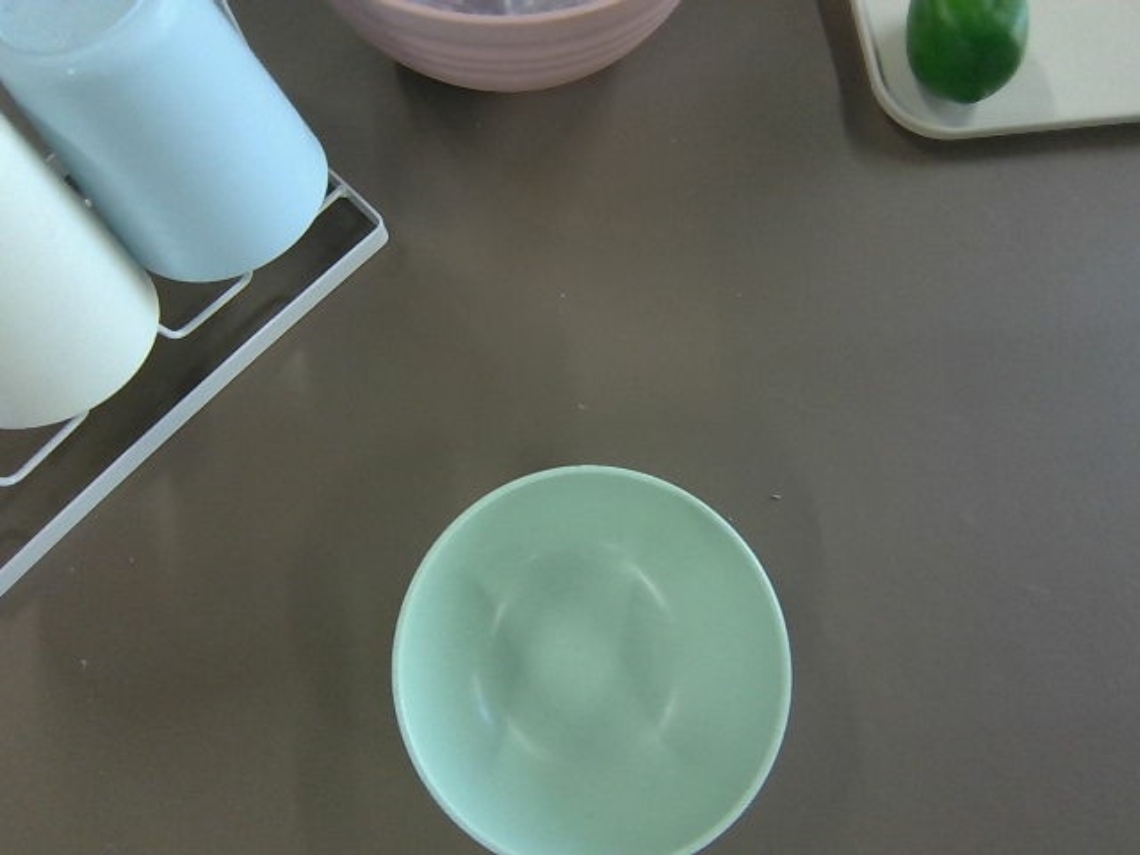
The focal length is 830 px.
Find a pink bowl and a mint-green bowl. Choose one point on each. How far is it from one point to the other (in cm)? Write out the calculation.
Pink bowl: at (508, 36), depth ~ 30.4 cm
Mint-green bowl: at (590, 661), depth ~ 33.4 cm
Offset across the image ~ 24.0 cm
Depth offset = 33.4 - 30.4 = 3.0 cm
Distance = sqrt(offset across the image**2 + depth offset**2) = sqrt(24.0**2 + 3.0**2) = 24.2 cm
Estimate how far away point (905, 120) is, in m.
0.388
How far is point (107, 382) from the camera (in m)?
0.264
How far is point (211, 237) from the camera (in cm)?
26.1
